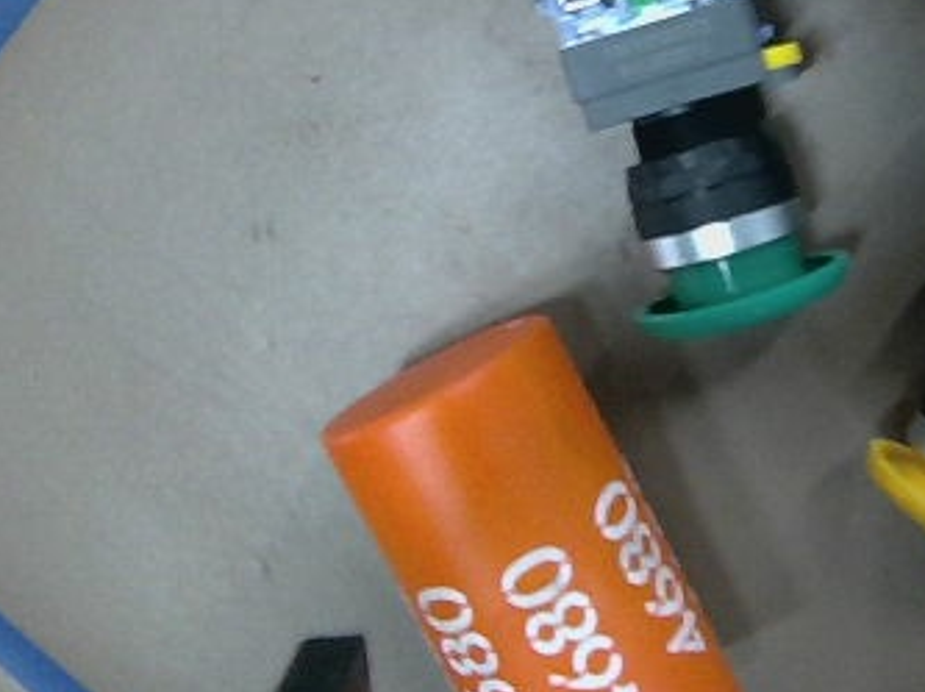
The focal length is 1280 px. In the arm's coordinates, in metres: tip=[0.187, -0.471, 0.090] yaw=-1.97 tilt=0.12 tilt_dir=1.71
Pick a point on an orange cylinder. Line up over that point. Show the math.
Orange cylinder: at (487, 476)
Spot straight below the gripper: (762, 411)
Gap right in the image ≈ -0.045 m
Gap up in the image ≈ 0.003 m
Image right, in the arm's axes = (cos(yaw), sin(yaw)) = (cos(-1.97), sin(-1.97)) = (-0.389, -0.921)
Image up, in the arm's axes = (-sin(yaw), cos(yaw)) = (0.921, -0.389)
Move = gap right × image right + gap up × image up = -0.045 × (-0.389, -0.921) + 0.003 × (0.921, -0.389) = (0.020, 0.040) m
Goal = tip + move = (0.187, -0.471) + (0.020, 0.040) = (0.207, -0.431) m
Distance to move = √(0.020² + 0.040²) = 0.045 m
Lined up already (within 0.02 m)? 0.045 ≥ 0.02, so no
